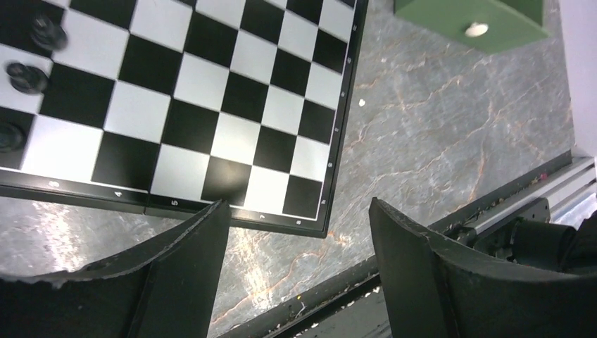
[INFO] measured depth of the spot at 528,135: 45 centimetres
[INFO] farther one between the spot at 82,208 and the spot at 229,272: The spot at 229,272
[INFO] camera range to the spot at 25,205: 18 centimetres
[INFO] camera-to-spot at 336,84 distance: 26 centimetres
